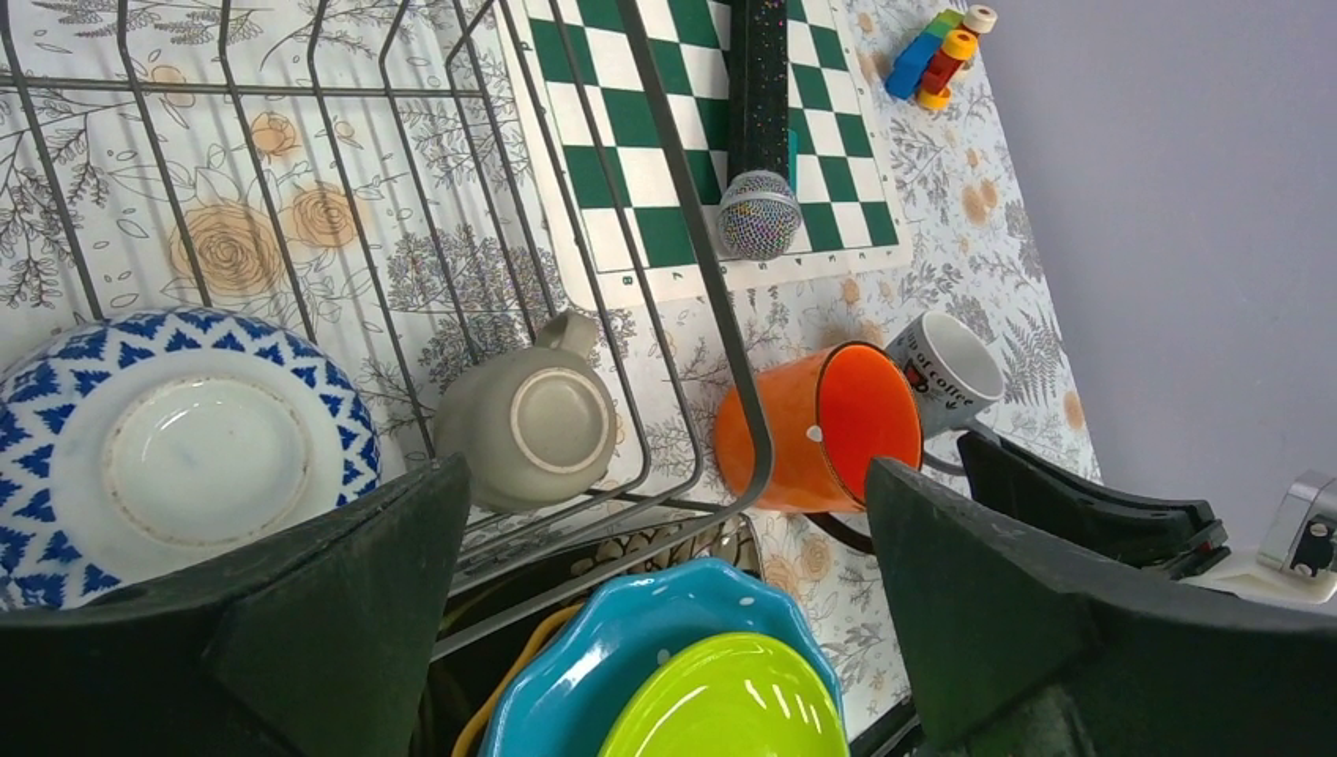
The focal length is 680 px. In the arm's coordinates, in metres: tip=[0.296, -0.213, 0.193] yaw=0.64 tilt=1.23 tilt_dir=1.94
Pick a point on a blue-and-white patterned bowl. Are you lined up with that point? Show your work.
Blue-and-white patterned bowl: at (188, 434)
Spot straight below the gripper: (411, 520)
Gap right in the image ≈ -0.086 m
Gap up in the image ≈ 0.014 m
Image right, in the arm's axes = (cos(yaw), sin(yaw)) = (cos(0.64), sin(0.64)) = (0.802, 0.597)
Image up, in the arm's axes = (-sin(yaw), cos(yaw)) = (-0.597, 0.802)
Move = gap right × image right + gap up × image up = -0.086 × (0.802, 0.597) + 0.014 × (-0.597, 0.802) = (-0.077, -0.040) m
Target = tip + move = (0.296, -0.213) + (-0.077, -0.040) = (0.219, -0.253) m
Distance to move = √((-0.077)² + (-0.040)²) = 0.087 m
Lined up (within 0.02 m)? 0.087 ≥ 0.02, so no
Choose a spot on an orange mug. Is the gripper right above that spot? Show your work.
Orange mug: at (837, 398)
Spot straight below the gripper: (411, 520)
Gap right in the image ≈ 0.224 m
Gap up in the image ≈ 0.079 m
Image right, in the arm's axes = (cos(yaw), sin(yaw)) = (cos(0.64), sin(0.64)) = (0.802, 0.597)
Image up, in the arm's axes = (-sin(yaw), cos(yaw)) = (-0.597, 0.802)
Move = gap right × image right + gap up × image up = 0.224 × (0.802, 0.597) + 0.079 × (-0.597, 0.802) = (0.132, 0.197) m
Target = tip + move = (0.296, -0.213) + (0.132, 0.197) = (0.428, -0.016) m
Distance to move = √(0.132² + 0.197²) = 0.237 m
Lined up (within 0.02 m)? 0.237 ≥ 0.02, so no
